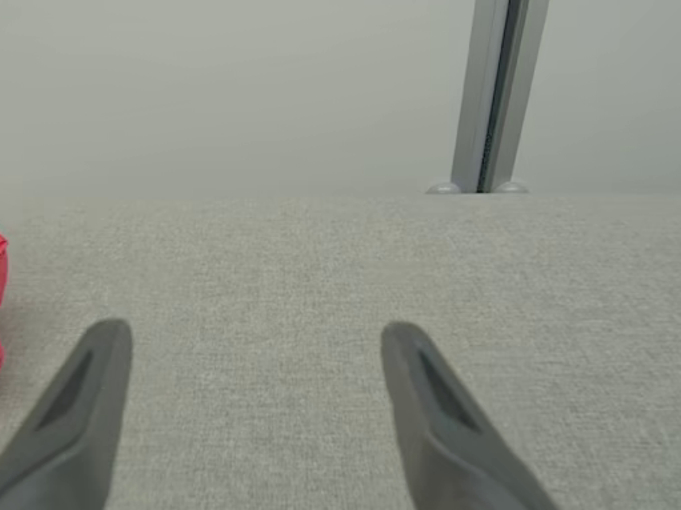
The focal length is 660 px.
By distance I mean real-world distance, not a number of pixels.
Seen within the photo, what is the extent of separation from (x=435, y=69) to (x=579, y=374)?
46.0 centimetres

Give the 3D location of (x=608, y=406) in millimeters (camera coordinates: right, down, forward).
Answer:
(97, 56, 245)

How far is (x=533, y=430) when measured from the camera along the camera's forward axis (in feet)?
0.766

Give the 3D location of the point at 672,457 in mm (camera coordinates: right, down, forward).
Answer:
(111, 68, 224)

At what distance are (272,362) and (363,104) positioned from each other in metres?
0.454

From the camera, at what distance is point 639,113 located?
2.277 feet

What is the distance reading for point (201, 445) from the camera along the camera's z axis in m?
0.225

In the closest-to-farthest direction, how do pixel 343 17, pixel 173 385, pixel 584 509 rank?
pixel 584 509 < pixel 173 385 < pixel 343 17

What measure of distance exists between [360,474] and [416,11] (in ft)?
1.696

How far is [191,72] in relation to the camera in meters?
0.648

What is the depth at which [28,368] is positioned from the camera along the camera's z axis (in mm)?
261

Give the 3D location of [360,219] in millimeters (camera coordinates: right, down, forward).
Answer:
(12, -22, 393)

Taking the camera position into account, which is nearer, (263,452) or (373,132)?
(263,452)

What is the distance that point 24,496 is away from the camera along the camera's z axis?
0.069 metres

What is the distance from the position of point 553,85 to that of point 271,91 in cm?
28.0

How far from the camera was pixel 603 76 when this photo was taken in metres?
0.675

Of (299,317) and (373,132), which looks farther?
(373,132)

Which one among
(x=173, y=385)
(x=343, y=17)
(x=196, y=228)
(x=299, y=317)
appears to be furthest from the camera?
(x=343, y=17)

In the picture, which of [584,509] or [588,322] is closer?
[584,509]

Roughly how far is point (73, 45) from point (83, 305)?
16.55 inches

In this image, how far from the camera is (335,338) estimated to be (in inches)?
11.01

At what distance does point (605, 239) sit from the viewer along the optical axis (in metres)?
0.361

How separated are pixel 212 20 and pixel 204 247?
344mm
